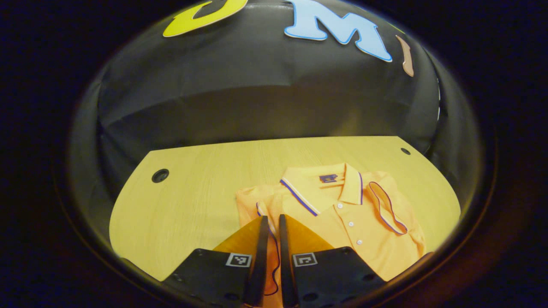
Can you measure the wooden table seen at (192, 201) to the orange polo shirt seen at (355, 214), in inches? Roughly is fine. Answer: 12in.
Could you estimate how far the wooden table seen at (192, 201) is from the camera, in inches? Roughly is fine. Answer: 8in.
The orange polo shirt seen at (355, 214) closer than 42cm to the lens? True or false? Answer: True.
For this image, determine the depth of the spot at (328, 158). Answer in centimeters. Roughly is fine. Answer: 34cm.
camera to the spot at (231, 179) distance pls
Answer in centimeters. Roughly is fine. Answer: 27cm.
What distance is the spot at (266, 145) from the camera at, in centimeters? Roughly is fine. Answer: 38cm.
